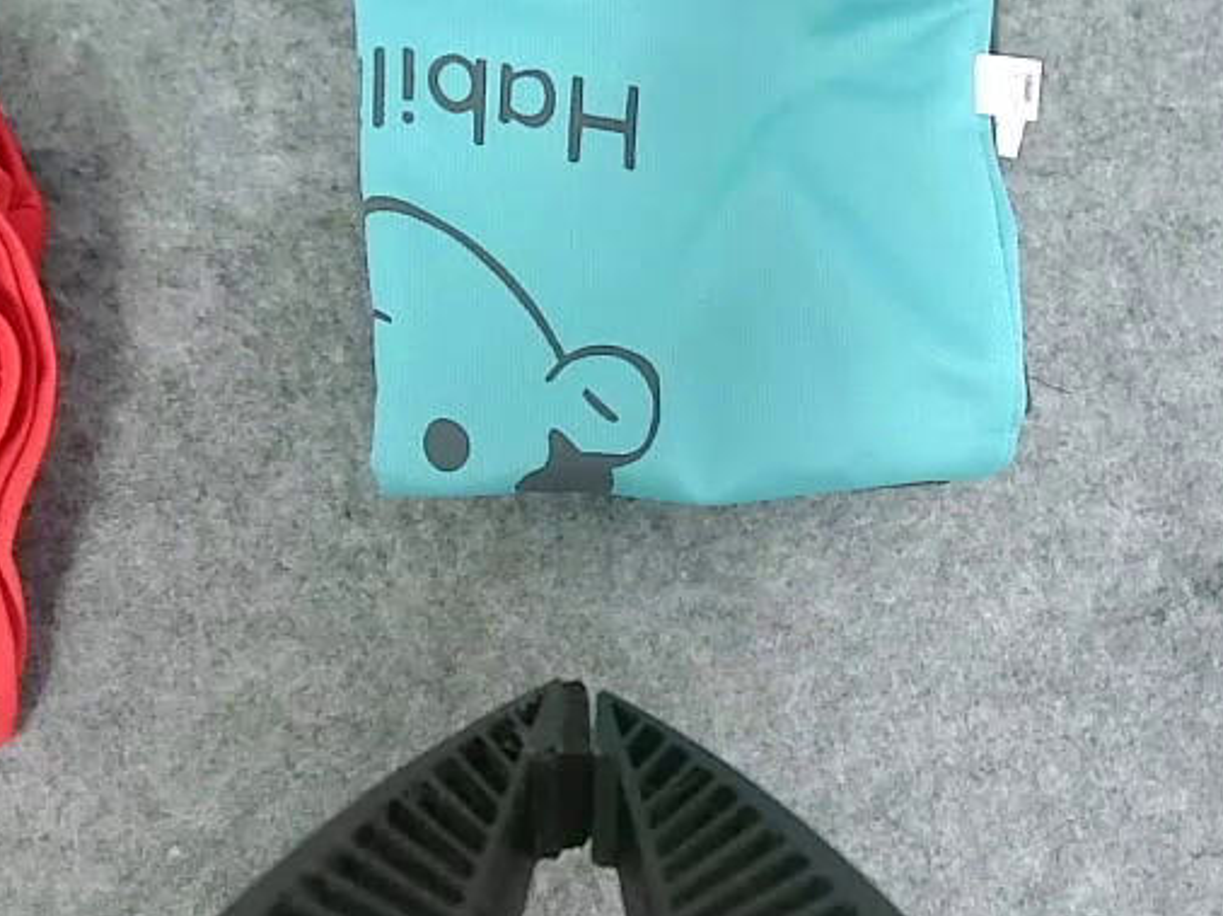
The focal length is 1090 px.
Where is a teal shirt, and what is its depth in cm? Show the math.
Position in the image: (677, 228)
Edges: (363, 232), (1016, 232)
Apparent span = 1016 − 363 = 653 px
Physical span ≈ 14.2 cm
Depth = focal length × physical span / apparent span = 1090 × 14.2 / 653 = 23.7 cm
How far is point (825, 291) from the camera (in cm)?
24.2
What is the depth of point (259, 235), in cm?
26.1
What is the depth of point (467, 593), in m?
0.269
